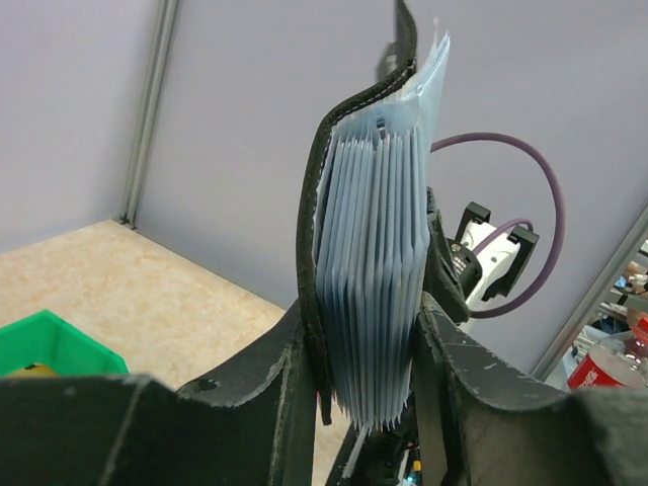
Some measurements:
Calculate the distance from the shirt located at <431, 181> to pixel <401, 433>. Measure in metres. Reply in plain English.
I can't spot any shirt.
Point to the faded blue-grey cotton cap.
I don't see any faded blue-grey cotton cap in this image.
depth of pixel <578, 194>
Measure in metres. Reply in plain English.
Roughly 0.76 m.
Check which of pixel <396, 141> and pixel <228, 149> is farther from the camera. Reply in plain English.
Pixel <228, 149> is more distant.
